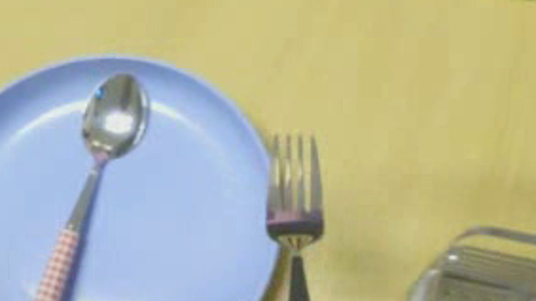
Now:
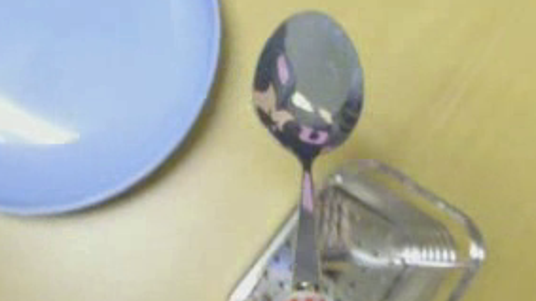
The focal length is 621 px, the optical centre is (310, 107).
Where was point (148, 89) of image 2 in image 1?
[222, 233]
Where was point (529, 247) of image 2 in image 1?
out of view
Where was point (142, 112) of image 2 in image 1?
[226, 256]
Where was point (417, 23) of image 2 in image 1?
[454, 90]
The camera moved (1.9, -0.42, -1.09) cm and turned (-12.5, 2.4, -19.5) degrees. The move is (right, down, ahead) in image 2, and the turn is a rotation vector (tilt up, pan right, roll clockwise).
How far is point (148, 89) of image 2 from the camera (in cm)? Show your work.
Same point in image 1: (222, 233)
Lens distortion: too large to triangulate
Depth ≈ 33.9 cm
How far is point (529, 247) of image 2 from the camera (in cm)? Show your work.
Same point in image 1: out of view, so can't triangulate
Depth ≈ 35.3 cm
